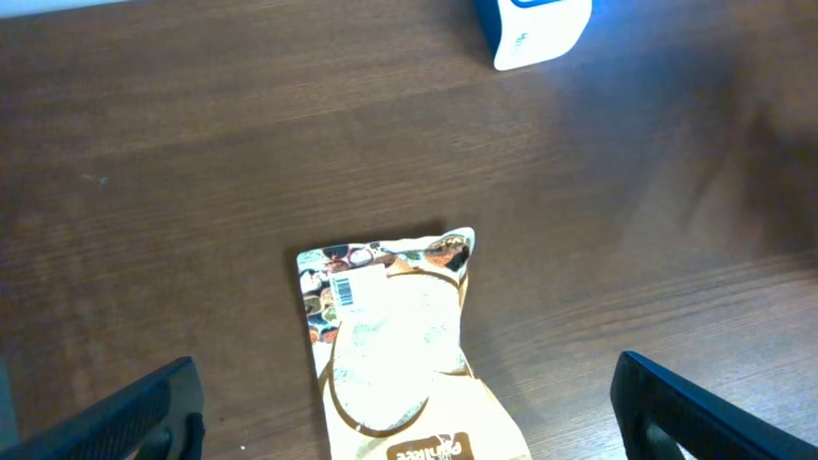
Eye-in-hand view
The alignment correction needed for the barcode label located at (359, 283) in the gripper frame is 0.04 meters left and 0.13 meters down.
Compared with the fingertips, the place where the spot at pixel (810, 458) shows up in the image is lower.
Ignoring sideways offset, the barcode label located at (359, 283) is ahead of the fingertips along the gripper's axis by 0.23 meters.
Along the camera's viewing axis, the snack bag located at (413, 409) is 0.34 meters out.
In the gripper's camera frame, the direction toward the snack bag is down.
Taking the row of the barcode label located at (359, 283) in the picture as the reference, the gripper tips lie below it.
